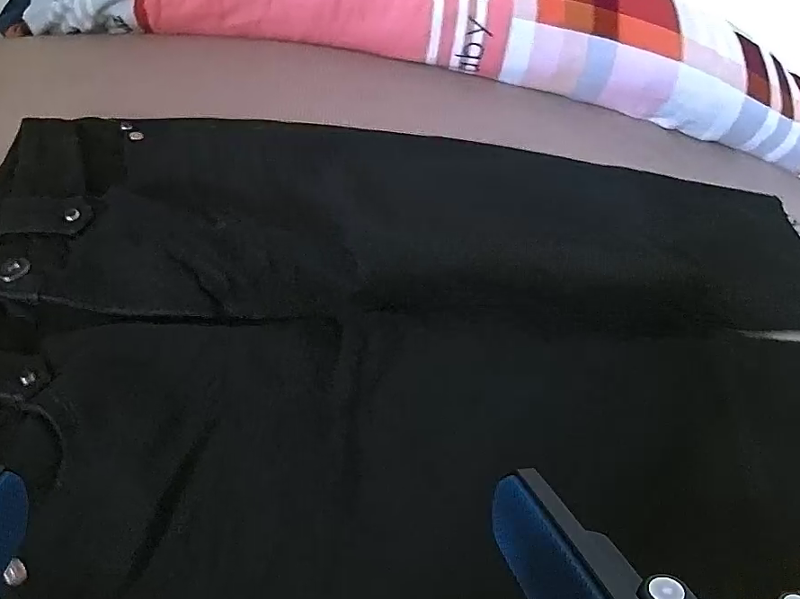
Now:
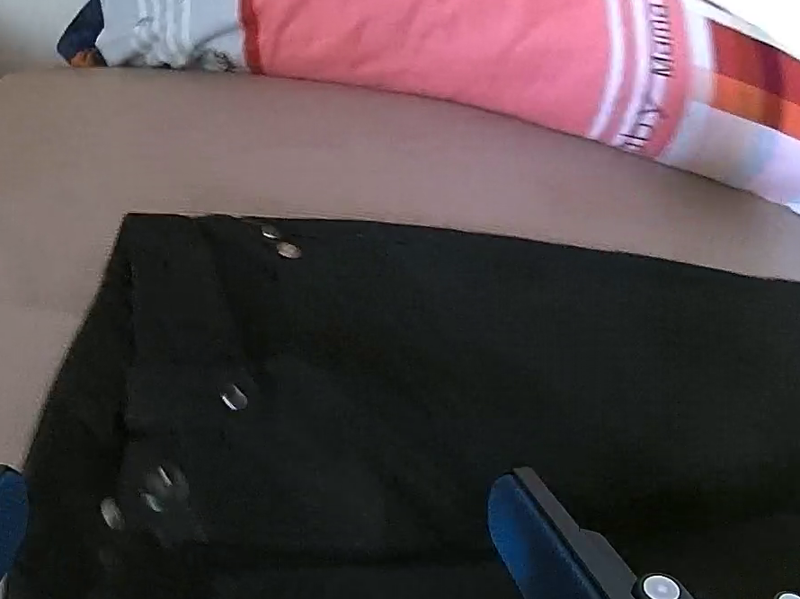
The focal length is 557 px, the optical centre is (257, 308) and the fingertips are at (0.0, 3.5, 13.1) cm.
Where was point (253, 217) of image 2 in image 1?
[117, 119]
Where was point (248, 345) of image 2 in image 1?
[90, 187]
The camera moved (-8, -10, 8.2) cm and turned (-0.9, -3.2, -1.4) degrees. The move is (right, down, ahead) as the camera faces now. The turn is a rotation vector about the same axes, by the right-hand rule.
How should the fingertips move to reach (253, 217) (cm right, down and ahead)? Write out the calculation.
In image 1: (117, 119)
Lens distortion: too large to triangulate
Estimated depth ≈ 32.3 cm
Right of the camera = (x − centre x) × depth ÷ focal length = (253 − 257) × 32.3 ÷ 557 = -0.2 cm
Down from the camera = (y − centre y) × depth ÷ focal length = (217 − 308) × 32.3 ÷ 557 = -5.3 cm
From the fingertips = (right, down, depth) − fingertips = (-0.2, -5.3, 32.3) − (0.0, 3.5, 13.1) = (-0.2, -8.8, 19.2) cm
Would closing now pinch that exact spot? no
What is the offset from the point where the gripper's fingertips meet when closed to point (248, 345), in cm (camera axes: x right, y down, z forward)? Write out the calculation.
In image 1: (90, 187)
Lens distortion: small
With the camera's turn undone = (90, 187) rotated by (0.9, 3.2, 1.4) degrees = (126, 176)
Parallax in y = 176 − 345 = -169 px
Pixels from centre = 176 − 308 = -132 px
Depth = (focal length × move down − pixels from centre × move ahead) ÷ parallax = (557 × (-10) − (-132) × 8.2) ÷ (-169) = (-5570 − (-1082.4)) ÷ (-169) = -4487.6 ÷ (-169) = 26.6 cm
Right of the camera = (x − centre x) × depth ÷ focal length = (248 − 257) × 26.6 ÷ 557 = -0.4 cm
Down from the camera = (y − centre y) × depth ÷ focal length = (345 − 308) × 26.6 ÷ 557 = 1.8 cm
From the fingertips = (right, down, depth) − fingertips = (-0.4, 1.8, 26.6) − (0.0, 3.5, 13.1) = (-0.4, -1.7, 13.5) cm
Would closing now pinch that exact spot? no
